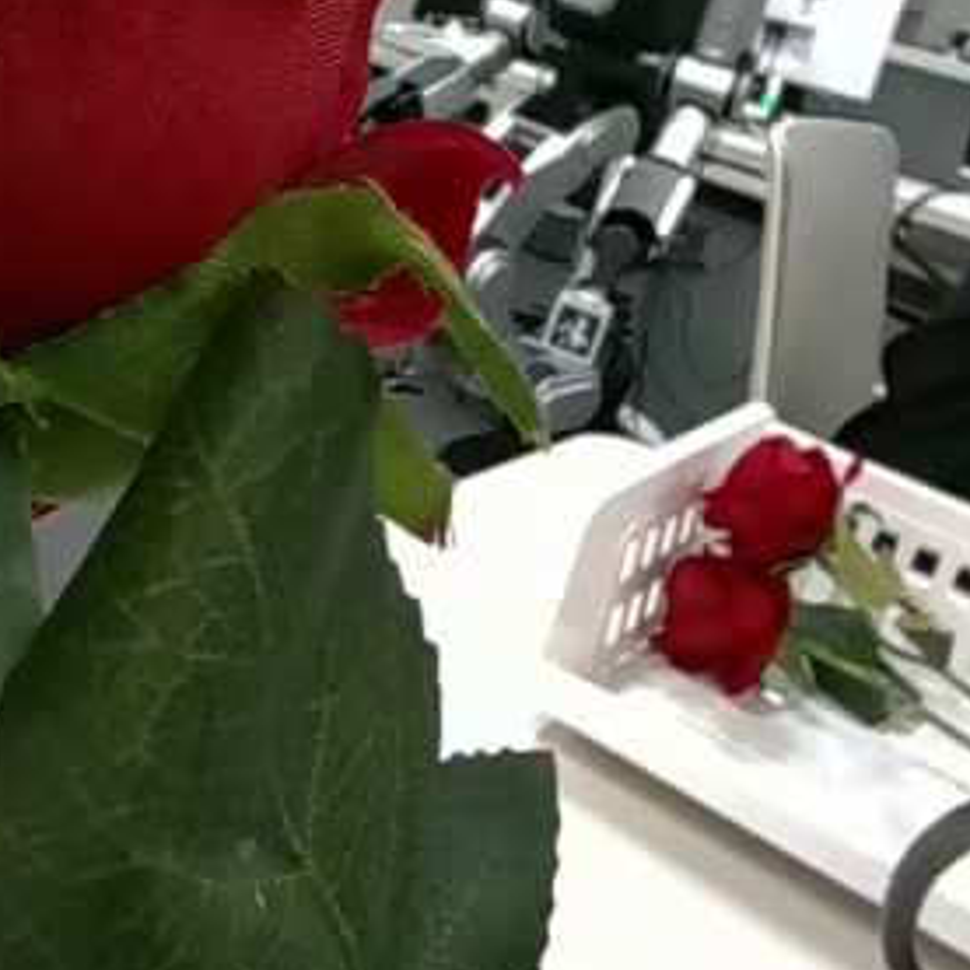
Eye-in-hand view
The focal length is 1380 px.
For the red rose @ <726, 621> to be kept by the crop, which half of the frame should be trimmed off, right or left?
[1] right
[2] left

[2]

Where should a text box go to avoid covering the red rose @ <726, 621>, right or left?
[1] right
[2] left

[2]

